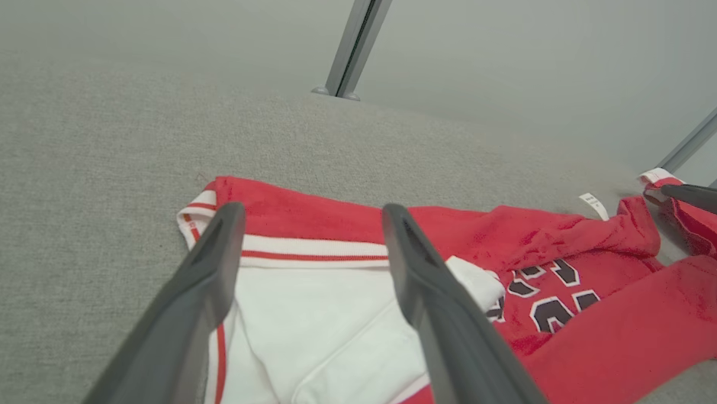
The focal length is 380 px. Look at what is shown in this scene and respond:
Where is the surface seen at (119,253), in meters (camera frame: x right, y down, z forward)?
(-0.126, 0.027, 0.186)

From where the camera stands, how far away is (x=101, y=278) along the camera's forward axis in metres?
0.174

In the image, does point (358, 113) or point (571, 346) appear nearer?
point (571, 346)

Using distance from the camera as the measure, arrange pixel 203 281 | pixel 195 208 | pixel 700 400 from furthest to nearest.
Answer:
pixel 700 400
pixel 195 208
pixel 203 281

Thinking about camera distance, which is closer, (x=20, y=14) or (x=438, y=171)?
(x=438, y=171)

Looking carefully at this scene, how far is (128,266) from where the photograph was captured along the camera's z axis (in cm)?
18.3

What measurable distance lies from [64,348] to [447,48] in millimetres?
783

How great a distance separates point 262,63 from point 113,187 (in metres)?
0.526

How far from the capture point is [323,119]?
1.232ft

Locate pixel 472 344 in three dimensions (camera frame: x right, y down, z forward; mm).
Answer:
(20, 25, 69)

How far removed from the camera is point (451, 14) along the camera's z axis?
713mm

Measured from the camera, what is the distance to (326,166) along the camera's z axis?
0.310 m

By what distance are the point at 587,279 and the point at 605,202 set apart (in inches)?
7.68

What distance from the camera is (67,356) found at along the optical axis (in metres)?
0.146

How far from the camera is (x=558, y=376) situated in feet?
0.728

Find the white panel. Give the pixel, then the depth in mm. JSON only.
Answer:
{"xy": [328, 331], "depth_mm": 184}

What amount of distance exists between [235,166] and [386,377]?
17.5 cm

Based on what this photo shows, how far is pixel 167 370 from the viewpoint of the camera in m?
0.060
